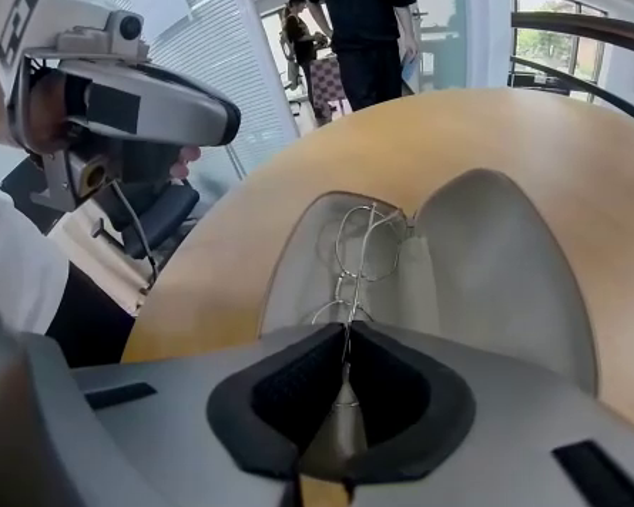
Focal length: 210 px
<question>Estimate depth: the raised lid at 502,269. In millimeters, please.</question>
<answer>Approximately 82mm.</answer>
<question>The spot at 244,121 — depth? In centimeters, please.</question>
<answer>Approximately 93.6cm.</answer>
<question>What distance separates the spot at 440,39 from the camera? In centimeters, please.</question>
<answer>Approximately 67.0cm.</answer>
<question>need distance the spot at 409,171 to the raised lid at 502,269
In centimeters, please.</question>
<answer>Approximately 15.9cm.</answer>
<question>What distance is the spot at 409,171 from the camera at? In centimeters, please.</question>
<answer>Approximately 20.6cm.</answer>
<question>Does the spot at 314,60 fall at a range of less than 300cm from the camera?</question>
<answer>Yep.</answer>
